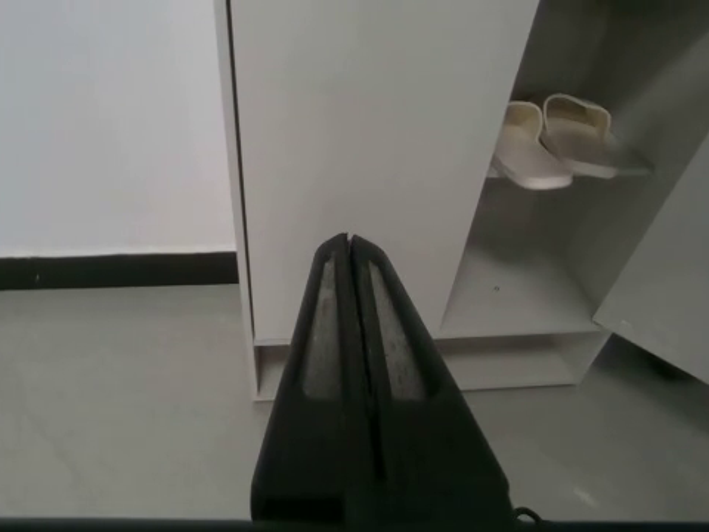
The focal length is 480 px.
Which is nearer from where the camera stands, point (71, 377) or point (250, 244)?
point (250, 244)

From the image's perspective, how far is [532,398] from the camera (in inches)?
33.62

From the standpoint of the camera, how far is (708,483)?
78.1 cm

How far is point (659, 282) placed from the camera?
0.69 metres

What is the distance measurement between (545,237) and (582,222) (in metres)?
0.09

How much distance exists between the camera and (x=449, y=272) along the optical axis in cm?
63.6

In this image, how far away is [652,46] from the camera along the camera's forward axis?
27.02 inches

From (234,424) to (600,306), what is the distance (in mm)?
597

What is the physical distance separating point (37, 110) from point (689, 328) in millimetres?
998

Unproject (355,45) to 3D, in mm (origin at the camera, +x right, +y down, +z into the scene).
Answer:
(-1, -194, 428)

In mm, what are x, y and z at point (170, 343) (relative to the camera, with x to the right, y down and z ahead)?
(-336, 141, 850)

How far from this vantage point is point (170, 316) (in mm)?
888

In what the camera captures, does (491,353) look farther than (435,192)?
Yes

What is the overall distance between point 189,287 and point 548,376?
2.238 ft

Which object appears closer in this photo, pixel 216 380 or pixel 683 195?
pixel 683 195

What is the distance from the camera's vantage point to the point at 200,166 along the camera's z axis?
80.9 cm

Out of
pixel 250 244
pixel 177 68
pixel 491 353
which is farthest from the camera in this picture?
pixel 491 353

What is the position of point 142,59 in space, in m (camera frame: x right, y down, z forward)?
(-0.313, -0.303, 0.687)

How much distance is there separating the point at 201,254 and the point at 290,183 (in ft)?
1.57

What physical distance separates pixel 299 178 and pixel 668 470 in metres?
0.74

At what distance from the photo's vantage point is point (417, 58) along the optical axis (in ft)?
1.47

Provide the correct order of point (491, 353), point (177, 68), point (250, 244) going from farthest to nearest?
point (491, 353)
point (177, 68)
point (250, 244)

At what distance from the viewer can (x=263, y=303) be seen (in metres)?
0.60
